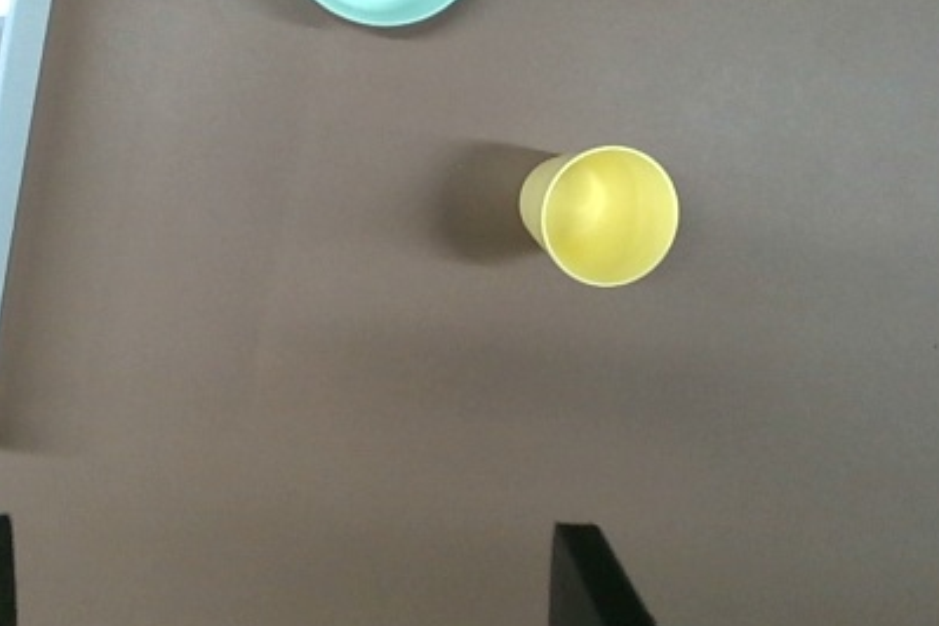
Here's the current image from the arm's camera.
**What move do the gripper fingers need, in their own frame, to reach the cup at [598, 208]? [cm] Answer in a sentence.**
The end effector reaches the cup at [598, 208] with its fingertips after moving 17.0 cm to the right, 3.9 cm up and 41.1 cm forward.

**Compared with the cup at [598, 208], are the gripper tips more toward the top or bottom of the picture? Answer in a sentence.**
The gripper tips are closer to the bottom edge than the cup at [598, 208].

